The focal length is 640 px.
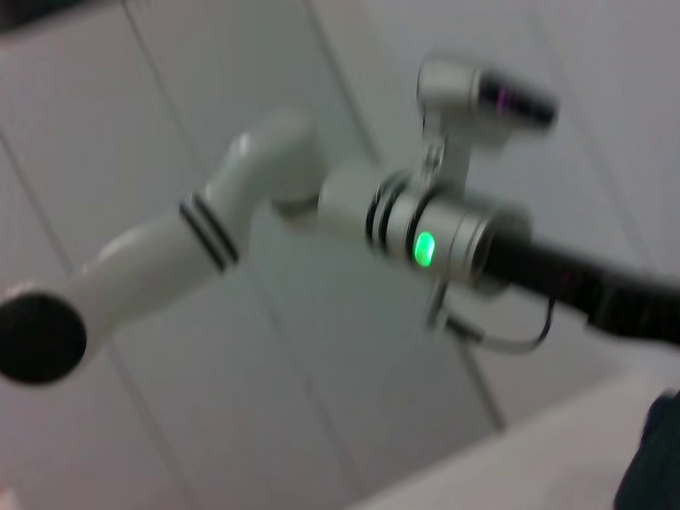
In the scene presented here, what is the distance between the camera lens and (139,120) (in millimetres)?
1519

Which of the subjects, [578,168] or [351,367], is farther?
[351,367]

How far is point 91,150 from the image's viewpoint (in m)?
1.519

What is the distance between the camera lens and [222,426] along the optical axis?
1588mm

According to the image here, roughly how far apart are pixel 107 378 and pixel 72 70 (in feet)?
2.388

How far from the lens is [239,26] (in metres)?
1.473

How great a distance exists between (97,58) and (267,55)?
0.391 metres

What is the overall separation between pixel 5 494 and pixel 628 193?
1563 mm

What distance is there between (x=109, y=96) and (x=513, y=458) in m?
1.221

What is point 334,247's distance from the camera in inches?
62.35

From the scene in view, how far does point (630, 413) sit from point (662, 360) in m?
0.072

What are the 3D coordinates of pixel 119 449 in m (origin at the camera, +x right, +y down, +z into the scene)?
(-0.549, 0.466, 1.568)

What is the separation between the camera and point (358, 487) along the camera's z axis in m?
1.634

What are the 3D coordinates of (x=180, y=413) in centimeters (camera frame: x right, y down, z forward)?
(-40.7, 38.3, 157.8)

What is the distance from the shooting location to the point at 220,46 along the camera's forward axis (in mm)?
1480

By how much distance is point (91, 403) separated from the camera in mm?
1558

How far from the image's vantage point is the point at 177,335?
1570 millimetres

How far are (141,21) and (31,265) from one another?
621 mm

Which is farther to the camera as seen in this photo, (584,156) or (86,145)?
(86,145)

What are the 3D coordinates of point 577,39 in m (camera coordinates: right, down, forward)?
(0.216, -0.204, 0.609)

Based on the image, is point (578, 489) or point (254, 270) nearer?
point (578, 489)
